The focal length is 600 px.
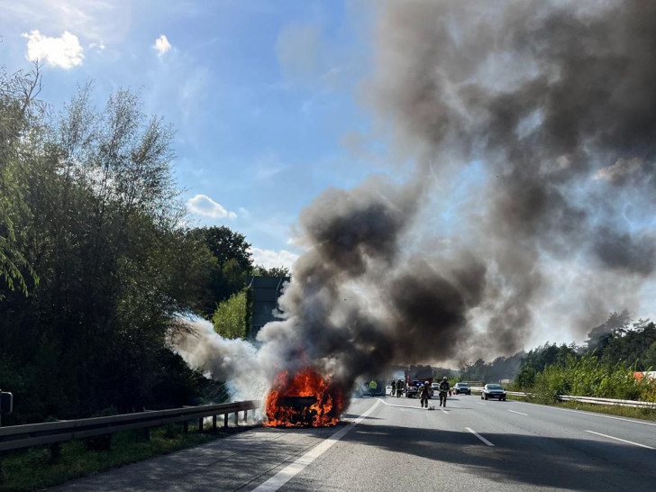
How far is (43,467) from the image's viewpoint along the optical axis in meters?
9.36

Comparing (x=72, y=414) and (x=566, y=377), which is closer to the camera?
(x=72, y=414)

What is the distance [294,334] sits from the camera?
1769 cm

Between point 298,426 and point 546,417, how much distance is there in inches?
426

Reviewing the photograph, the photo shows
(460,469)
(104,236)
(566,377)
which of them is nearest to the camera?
(460,469)

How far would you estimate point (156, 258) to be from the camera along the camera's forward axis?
19.7 m

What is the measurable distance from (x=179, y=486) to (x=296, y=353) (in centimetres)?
971

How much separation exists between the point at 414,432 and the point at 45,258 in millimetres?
10962

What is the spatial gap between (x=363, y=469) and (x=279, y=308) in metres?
9.97

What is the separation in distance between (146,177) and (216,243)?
181 feet

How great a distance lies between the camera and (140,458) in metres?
10.2

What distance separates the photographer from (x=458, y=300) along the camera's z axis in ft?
68.5

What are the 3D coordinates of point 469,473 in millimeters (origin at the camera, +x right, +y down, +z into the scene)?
(2146, 3463, 9172)

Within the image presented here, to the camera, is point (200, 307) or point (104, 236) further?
point (200, 307)

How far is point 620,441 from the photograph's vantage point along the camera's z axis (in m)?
14.2

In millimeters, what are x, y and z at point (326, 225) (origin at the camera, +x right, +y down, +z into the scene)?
(-46, -688, 20438)

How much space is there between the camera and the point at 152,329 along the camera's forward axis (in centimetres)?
1947

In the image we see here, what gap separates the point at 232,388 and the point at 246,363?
2.61 metres

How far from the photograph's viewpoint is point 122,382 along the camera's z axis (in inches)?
743

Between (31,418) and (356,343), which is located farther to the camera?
(356,343)

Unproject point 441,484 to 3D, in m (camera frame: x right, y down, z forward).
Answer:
(1.55, 3.23, 8.18)

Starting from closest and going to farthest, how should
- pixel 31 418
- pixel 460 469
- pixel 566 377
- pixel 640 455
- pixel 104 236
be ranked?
pixel 460 469, pixel 640 455, pixel 31 418, pixel 104 236, pixel 566 377

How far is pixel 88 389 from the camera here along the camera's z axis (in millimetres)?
17078
